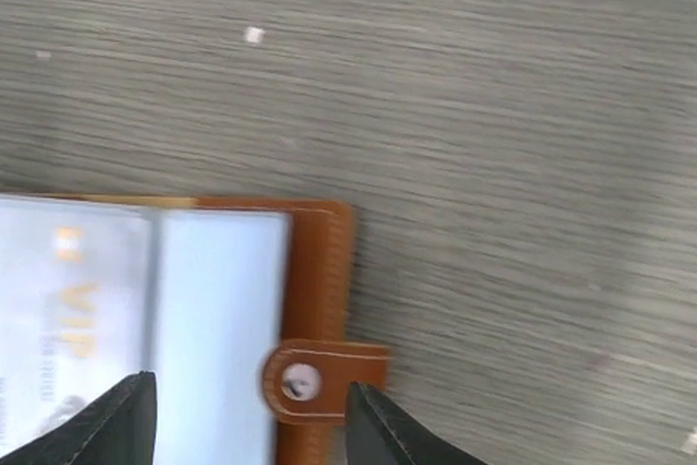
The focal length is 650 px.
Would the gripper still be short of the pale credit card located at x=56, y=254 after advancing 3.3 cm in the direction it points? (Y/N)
Y
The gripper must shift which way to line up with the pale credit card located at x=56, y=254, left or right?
Left
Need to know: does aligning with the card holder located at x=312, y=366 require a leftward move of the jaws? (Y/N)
N
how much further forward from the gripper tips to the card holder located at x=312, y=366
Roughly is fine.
Roughly 2 cm
